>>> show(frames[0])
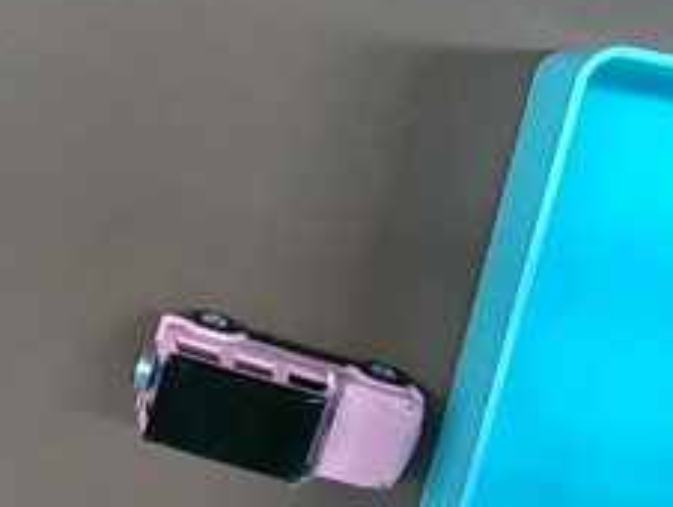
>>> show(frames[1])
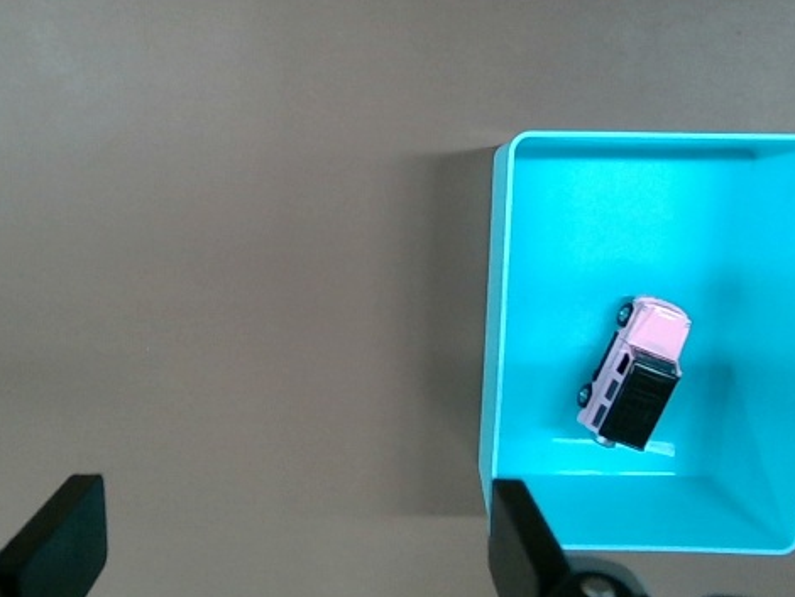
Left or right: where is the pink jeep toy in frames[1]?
Right.
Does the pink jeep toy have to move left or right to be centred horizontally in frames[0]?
Right.
